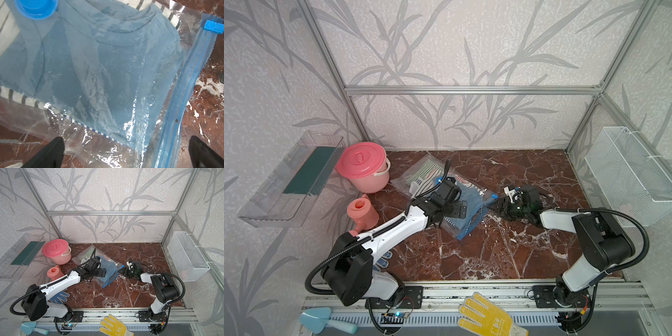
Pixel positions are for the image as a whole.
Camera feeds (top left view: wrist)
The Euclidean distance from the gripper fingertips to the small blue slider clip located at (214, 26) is 218 millimetres.
